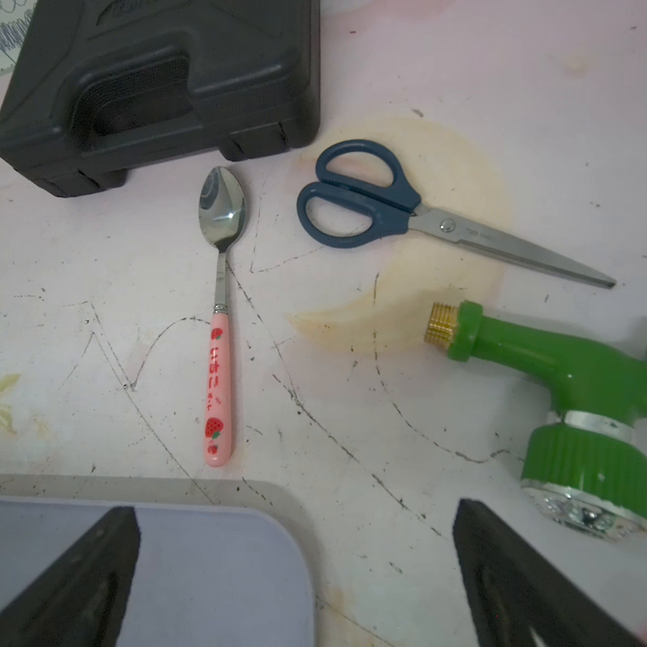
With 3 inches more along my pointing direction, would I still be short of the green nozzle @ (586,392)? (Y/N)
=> N.
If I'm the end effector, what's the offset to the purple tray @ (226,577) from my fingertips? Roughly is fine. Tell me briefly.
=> Move 1 inch to the left, 4 inches down and 2 inches forward.
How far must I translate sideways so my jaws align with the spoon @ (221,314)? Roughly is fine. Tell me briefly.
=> For the spoon @ (221,314): 2 inches to the left.
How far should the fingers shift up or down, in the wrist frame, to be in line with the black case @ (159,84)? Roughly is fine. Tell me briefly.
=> A correction of 4 inches up.
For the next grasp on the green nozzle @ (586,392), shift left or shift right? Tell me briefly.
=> I'm going with right.
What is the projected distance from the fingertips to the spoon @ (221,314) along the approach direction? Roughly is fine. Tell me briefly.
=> That'd be 5 inches.
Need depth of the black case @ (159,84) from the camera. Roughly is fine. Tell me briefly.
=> Around 10 inches.
